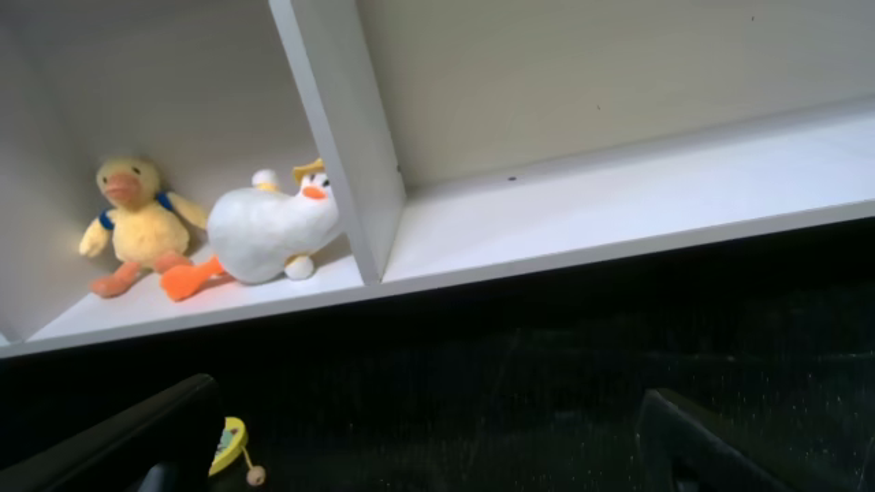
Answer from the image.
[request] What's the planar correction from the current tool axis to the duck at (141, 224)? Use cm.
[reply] left 28.3 cm, then down 10.4 cm
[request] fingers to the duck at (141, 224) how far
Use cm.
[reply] 42.7 cm
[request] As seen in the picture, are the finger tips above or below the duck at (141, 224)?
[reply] below
